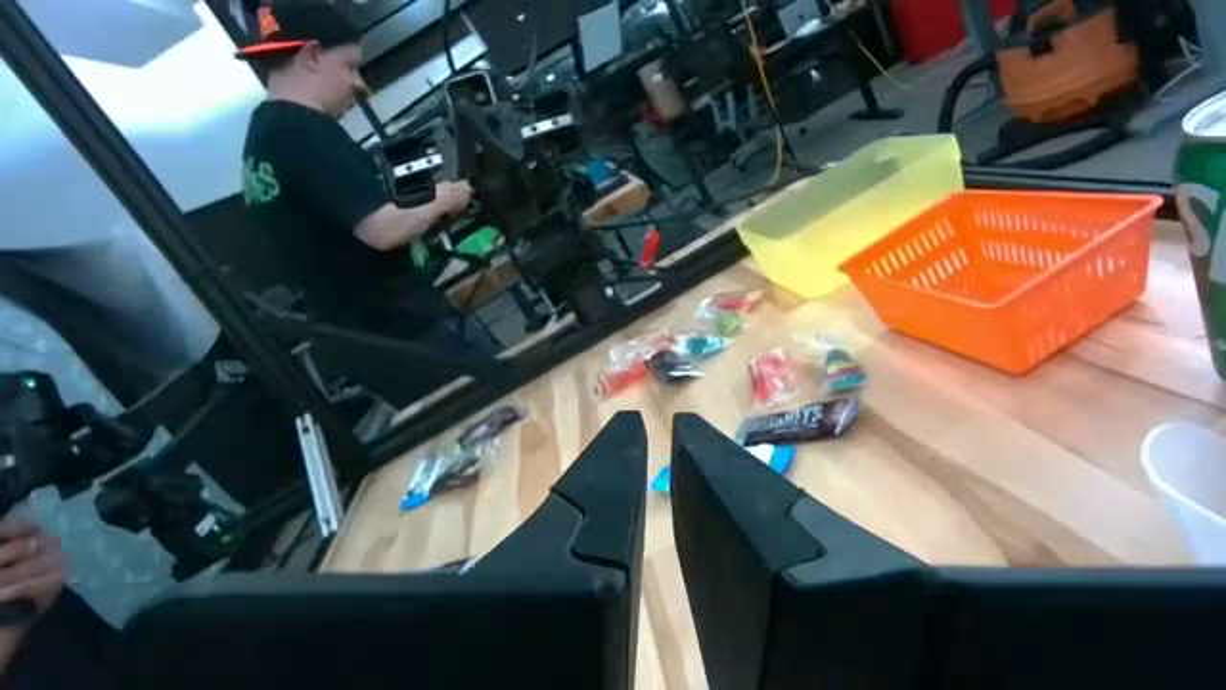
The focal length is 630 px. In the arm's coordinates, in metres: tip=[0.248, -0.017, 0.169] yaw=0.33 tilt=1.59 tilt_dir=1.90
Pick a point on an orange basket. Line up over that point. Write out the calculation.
Orange basket: pixel (1010, 267)
Where the gripper would land: below the image
Error right in the image: about 0.212 m
Error up in the image: about 0.330 m
Image right, in the arm's axes = (cos(yaw), sin(yaw)) = (cos(0.33), sin(0.33)) = (0.946, 0.324)
Image up, in the arm's axes = (-sin(yaw), cos(yaw)) = (-0.324, 0.946)
Move = error right * image right + error up * image up = 0.212 * (0.946, 0.324) + 0.330 * (-0.324, 0.946) = (0.094, 0.381) m
Target = tip + move = (0.248, -0.017) + (0.094, 0.381) = (0.342, 0.364) m
Distance to move = sqrt(0.094^2 + 0.381^2) = 0.392 m
Lined up before the move (within 0.02 m)? 0.392 >= 0.02, so no
